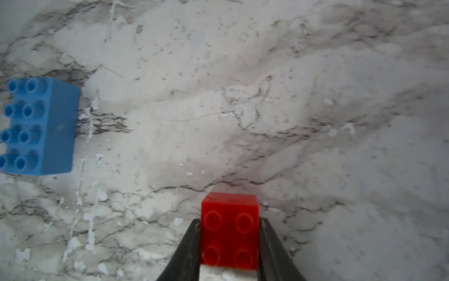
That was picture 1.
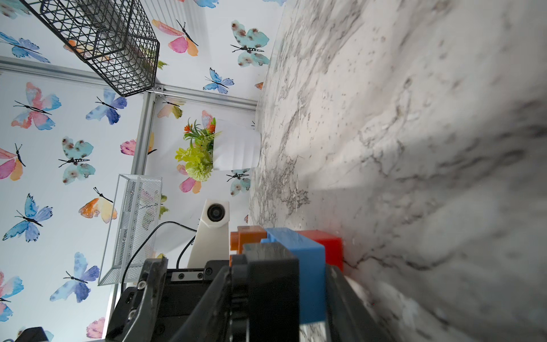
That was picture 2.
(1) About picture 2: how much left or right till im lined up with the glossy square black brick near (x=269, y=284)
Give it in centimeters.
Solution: 0.2 to the left
